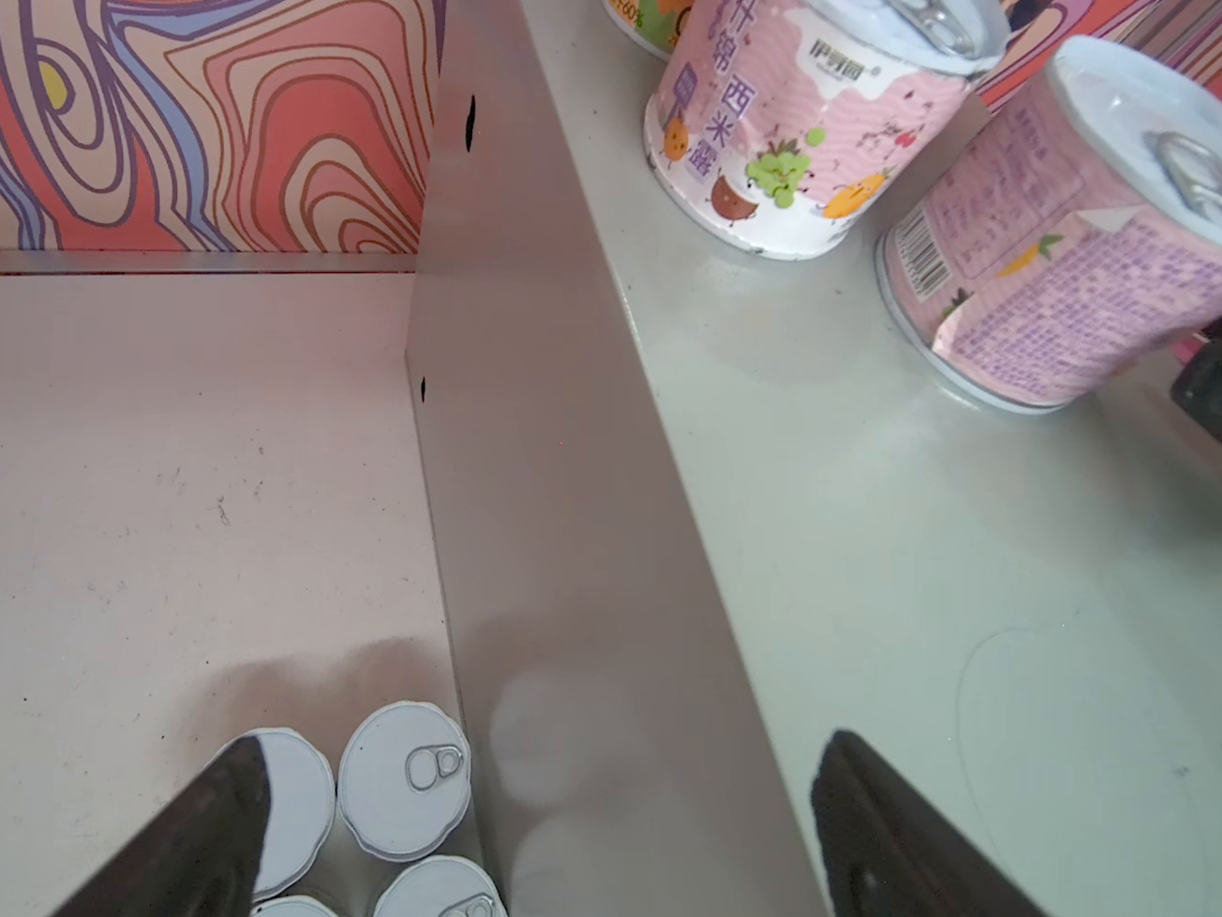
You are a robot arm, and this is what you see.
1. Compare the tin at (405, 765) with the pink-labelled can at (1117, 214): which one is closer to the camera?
the pink-labelled can
